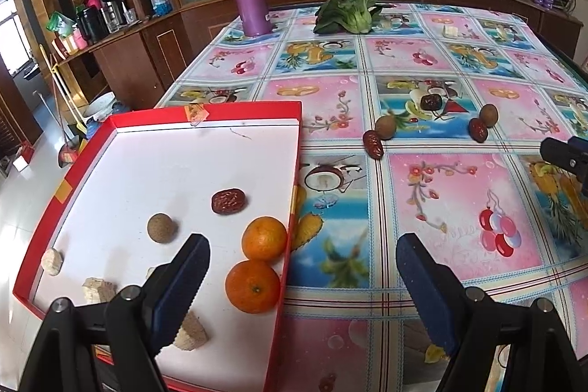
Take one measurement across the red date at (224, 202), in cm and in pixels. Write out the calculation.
Real size ≈ 2.9 cm
Edges: (211, 205), (246, 198)
Apparent size = √((246 − 211)² + (205 − 198)²) = 36 px
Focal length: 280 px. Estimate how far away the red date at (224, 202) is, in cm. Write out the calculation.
Distance from the camera = focal length × real size ÷ apparent size = 280 × 2.9 ÷ 36 = 22.6 cm
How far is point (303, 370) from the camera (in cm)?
13.1
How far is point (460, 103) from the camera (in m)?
0.290
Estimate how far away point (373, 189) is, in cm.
22.2
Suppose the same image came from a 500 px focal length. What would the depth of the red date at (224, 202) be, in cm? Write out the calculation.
Distance from the camera = focal length × real size ÷ apparent size = 500 × 2.9 ÷ 36 = 40.3 cm
